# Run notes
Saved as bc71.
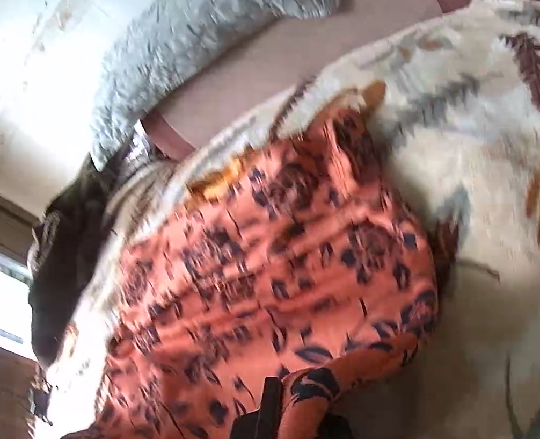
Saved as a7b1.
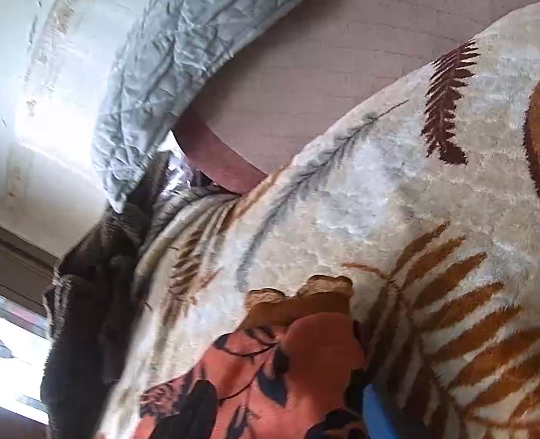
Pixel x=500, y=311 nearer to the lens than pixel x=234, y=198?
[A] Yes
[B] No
A
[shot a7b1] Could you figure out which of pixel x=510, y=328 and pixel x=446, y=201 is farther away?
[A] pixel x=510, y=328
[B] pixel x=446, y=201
B
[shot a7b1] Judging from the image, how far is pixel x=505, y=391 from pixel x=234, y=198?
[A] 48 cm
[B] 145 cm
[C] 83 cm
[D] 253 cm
A
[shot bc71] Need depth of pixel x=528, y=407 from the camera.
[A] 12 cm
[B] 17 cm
A
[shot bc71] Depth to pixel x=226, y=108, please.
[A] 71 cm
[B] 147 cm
A
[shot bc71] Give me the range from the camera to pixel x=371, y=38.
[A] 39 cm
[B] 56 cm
B
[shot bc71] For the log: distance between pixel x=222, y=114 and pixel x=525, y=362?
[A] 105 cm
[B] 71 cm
B
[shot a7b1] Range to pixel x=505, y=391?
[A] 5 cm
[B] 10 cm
B
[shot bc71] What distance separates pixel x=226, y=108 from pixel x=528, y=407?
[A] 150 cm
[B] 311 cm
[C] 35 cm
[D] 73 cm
D
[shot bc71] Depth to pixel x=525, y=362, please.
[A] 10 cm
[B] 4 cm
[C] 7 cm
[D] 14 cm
D
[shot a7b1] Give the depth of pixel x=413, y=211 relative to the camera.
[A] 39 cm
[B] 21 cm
B
